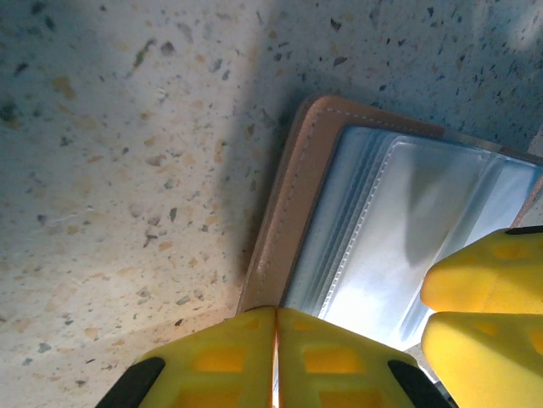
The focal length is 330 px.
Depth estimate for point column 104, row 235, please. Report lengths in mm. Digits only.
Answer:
63
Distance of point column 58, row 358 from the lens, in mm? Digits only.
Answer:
70
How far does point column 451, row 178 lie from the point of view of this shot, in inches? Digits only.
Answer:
4.0
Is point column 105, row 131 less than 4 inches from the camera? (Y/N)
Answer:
Y
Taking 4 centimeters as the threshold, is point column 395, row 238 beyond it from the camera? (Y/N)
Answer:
Y
